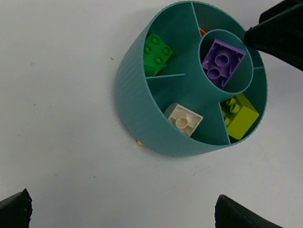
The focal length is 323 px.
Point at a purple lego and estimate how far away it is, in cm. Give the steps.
Pixel: (222, 60)
Edge pixels: (206, 54), (234, 71)
Size in the image = sqrt((234 - 206)**2 + (71 - 54)**2) = 33 px
Real size ~ 3.2 cm
Depth = focal length * real size / size in the image = 323 * 3.2 / 33 = 31.3 cm
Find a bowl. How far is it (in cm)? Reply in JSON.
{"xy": [143, 118], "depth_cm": 30.8}
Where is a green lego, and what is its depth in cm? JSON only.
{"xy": [157, 53], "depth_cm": 34.4}
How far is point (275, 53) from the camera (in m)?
0.281
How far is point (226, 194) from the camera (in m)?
0.412
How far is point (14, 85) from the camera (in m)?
0.325
